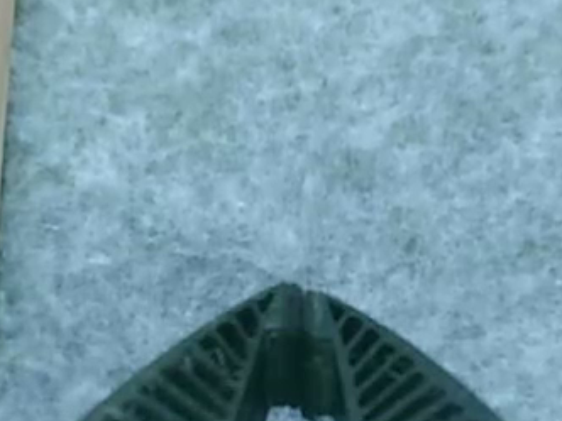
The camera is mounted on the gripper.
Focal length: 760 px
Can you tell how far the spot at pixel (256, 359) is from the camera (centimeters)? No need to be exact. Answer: 11 centimeters
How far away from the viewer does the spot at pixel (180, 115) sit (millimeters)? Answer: 150 millimeters
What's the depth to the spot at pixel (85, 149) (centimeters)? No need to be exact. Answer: 15 centimeters
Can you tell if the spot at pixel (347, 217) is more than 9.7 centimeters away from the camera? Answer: yes
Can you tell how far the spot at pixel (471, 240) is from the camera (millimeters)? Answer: 139 millimeters
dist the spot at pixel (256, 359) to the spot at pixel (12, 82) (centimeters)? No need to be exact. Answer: 8 centimeters
